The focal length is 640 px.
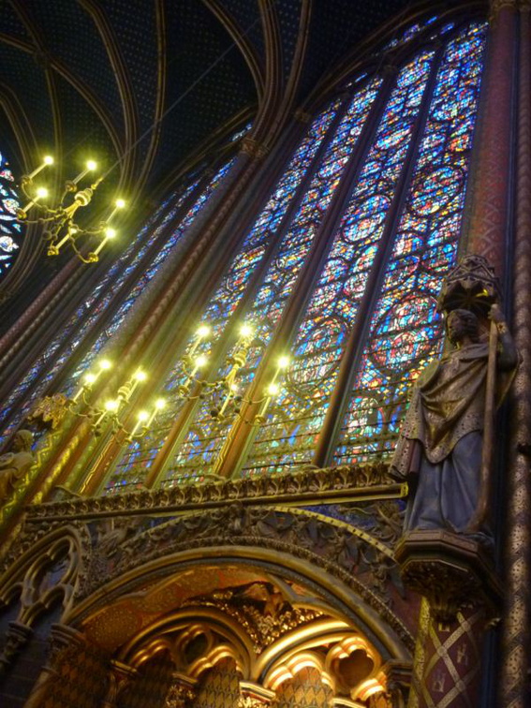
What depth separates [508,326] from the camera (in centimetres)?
514

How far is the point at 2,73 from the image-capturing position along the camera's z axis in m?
18.8

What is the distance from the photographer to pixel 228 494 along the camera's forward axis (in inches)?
247

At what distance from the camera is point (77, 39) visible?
55.9 feet

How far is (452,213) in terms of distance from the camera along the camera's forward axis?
336 inches

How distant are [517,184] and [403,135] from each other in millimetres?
4775

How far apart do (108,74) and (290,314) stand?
1171 cm

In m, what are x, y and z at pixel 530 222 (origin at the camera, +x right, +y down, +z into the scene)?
(2.52, -1.25, 6.06)

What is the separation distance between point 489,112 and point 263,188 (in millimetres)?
5635

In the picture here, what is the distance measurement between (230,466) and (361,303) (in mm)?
2659

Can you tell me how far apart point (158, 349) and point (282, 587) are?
5374 mm

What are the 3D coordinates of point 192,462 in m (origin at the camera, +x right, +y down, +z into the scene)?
(-0.87, 1.29, 7.59)

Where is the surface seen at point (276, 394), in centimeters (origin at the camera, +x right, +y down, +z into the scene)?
(13, 49, 760)

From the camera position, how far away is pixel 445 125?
415 inches

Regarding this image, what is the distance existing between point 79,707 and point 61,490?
2.72 metres

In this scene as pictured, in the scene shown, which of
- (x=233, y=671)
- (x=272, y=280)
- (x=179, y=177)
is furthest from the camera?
(x=179, y=177)

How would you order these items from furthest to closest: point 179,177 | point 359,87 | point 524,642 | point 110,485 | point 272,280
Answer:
point 179,177 → point 359,87 → point 272,280 → point 110,485 → point 524,642

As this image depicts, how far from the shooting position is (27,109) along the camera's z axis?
18953mm

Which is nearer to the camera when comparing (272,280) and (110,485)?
(110,485)

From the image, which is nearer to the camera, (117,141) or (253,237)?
(253,237)

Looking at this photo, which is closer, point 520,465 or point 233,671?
point 520,465

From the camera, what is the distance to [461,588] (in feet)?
11.6

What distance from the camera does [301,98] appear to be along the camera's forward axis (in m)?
15.1
